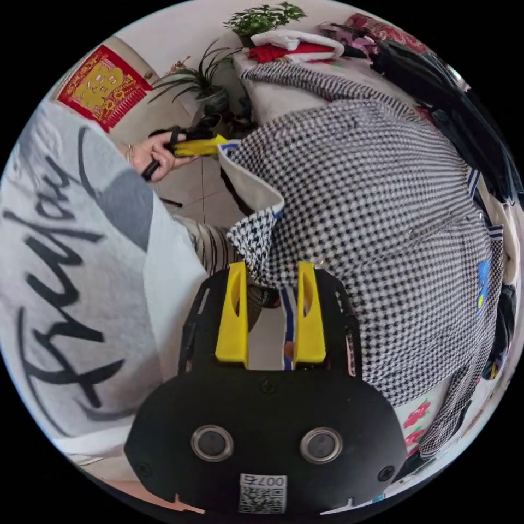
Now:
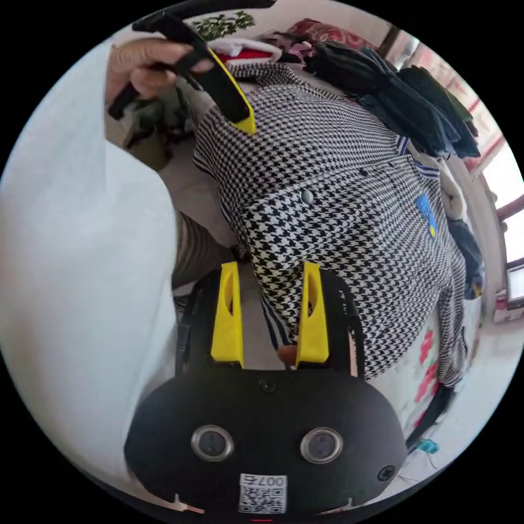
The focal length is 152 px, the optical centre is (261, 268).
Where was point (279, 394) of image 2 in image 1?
on the gripper
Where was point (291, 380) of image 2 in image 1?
on the gripper
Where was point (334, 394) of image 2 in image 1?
on the gripper
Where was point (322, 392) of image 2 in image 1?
on the gripper
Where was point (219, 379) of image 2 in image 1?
on the gripper
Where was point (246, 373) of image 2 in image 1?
on the gripper
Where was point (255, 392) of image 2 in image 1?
on the gripper
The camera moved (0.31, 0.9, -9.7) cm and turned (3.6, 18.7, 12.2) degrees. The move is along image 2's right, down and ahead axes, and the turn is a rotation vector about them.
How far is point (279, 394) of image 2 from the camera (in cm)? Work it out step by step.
Match in image 1: it moves with the camera, so can't triangulate
Estimated depth ≈ 4.1 cm
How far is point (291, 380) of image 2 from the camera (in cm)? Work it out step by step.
Match in image 1: it moves with the camera, so can't triangulate
Estimated depth ≈ 4.5 cm
